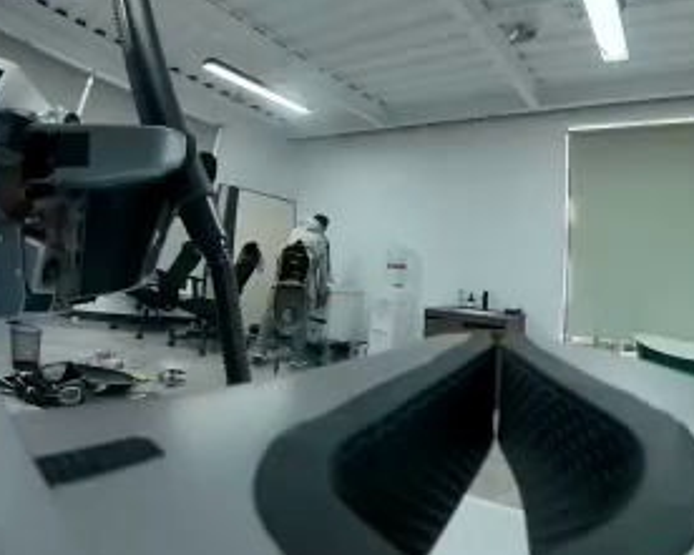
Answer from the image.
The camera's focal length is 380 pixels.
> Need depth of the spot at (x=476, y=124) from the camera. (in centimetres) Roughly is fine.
356 centimetres
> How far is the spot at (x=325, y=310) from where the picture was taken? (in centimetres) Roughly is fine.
422 centimetres
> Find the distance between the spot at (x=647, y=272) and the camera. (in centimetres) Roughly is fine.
258 centimetres
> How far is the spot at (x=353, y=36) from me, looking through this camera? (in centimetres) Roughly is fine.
273 centimetres
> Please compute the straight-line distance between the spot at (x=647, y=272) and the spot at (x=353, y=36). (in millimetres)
3255 millimetres
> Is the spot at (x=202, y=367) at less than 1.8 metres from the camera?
no
